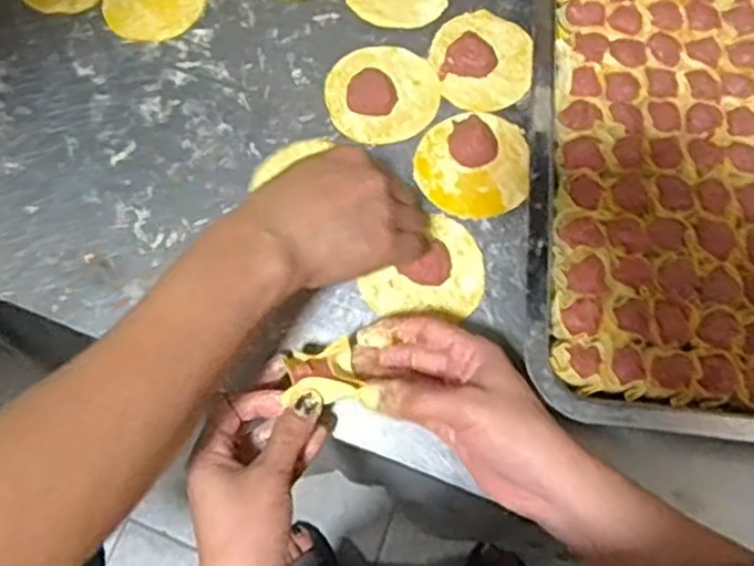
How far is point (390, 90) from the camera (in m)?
0.58
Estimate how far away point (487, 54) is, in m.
0.57
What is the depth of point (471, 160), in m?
0.55
